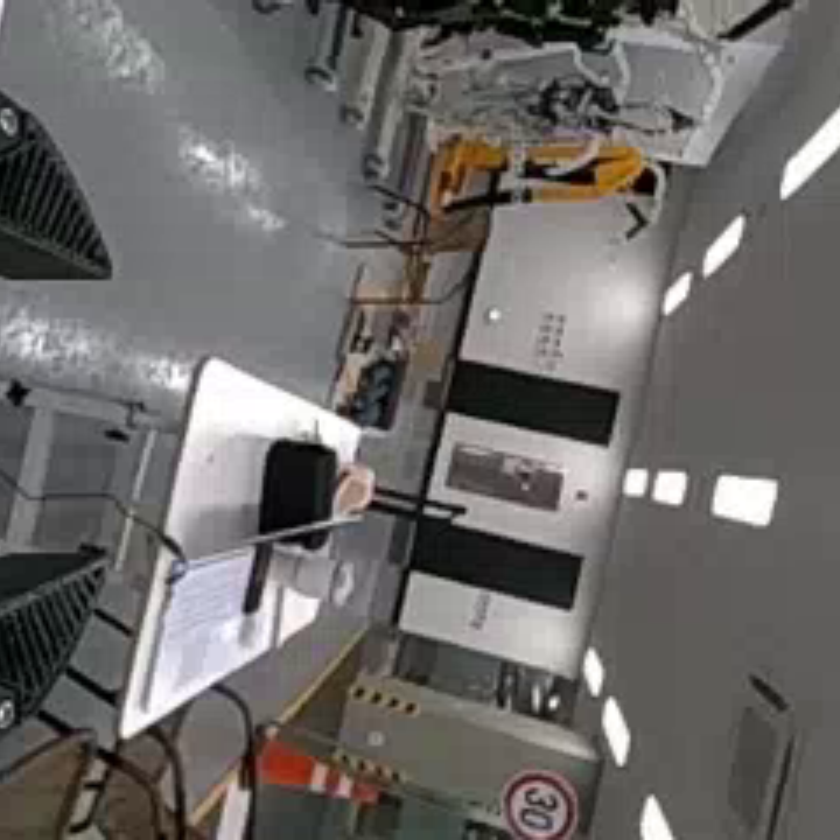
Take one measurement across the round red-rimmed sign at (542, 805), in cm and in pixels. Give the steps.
True size ≈ 41.3 cm
Edges: (505, 805), (575, 805)
Size in the image = 575 - 505 = 70 px
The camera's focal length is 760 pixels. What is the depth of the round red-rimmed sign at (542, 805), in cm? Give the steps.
Distance from the camera = focal length × true size / size in the image = 760 × 41.3 / 70 = 448.4 cm
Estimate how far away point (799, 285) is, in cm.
490.2
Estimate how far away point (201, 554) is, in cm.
127.1
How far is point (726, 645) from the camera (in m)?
4.691
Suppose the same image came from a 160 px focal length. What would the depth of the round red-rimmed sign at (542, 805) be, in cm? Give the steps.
Distance from the camera = focal length × true size / size in the image = 160 × 41.3 / 70 = 94.4 cm
